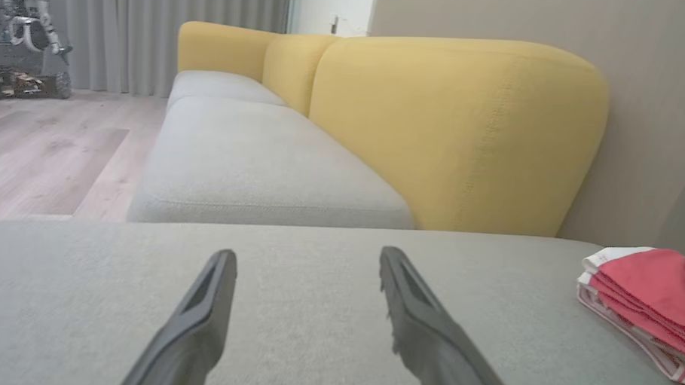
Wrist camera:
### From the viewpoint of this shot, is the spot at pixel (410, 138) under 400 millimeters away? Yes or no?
No

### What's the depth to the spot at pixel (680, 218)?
706 millimeters

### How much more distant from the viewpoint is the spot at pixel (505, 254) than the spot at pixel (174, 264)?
180 millimeters

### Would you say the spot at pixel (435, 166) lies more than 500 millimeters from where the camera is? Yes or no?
Yes

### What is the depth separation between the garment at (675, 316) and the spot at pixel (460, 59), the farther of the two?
467 millimeters

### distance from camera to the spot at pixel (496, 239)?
601 millimeters

